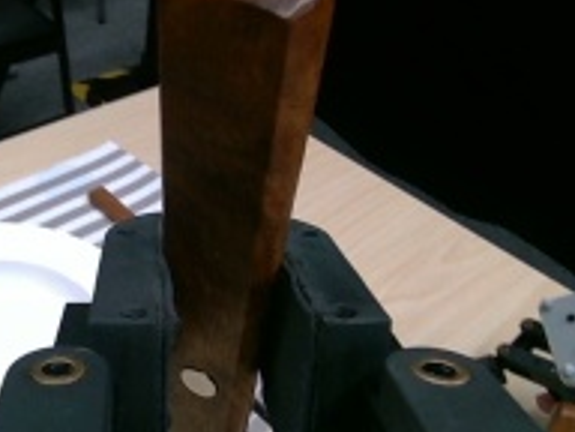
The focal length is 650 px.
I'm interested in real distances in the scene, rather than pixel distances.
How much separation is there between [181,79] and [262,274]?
0.029 metres

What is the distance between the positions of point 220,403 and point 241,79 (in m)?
0.061

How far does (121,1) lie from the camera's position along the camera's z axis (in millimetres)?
2365

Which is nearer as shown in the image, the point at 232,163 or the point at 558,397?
the point at 232,163

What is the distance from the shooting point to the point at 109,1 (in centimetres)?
234.8

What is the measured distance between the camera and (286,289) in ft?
0.294

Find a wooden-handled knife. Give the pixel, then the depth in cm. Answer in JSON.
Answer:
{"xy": [229, 151], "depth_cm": 7.9}

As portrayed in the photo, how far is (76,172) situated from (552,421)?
398 mm

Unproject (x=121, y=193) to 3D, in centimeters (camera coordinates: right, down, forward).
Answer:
(-14.2, -2.0, 54.3)

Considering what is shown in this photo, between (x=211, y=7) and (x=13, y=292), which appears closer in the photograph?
(x=211, y=7)

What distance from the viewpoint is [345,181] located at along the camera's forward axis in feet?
2.051

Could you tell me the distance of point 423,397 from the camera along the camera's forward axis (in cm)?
7.0

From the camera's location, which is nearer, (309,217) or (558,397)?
(558,397)

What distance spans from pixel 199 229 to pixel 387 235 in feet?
1.634

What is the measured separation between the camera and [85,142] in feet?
1.940

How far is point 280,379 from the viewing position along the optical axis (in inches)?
3.58

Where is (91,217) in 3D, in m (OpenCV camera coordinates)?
(-0.160, 0.001, 0.512)

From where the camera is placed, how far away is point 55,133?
1.948 feet
